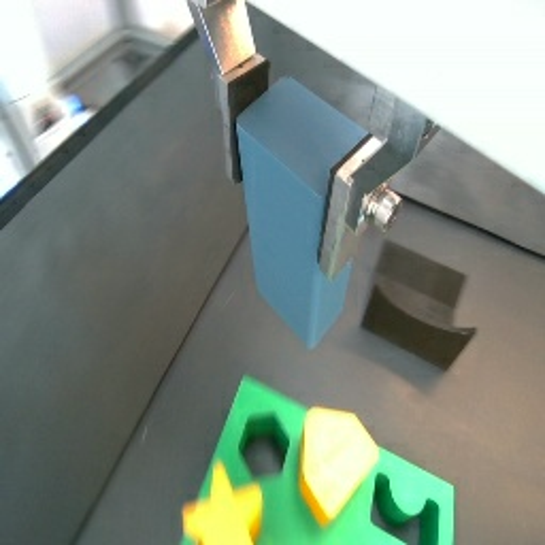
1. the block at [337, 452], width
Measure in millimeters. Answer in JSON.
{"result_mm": 62}
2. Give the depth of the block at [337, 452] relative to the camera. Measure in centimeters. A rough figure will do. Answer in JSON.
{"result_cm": 29}
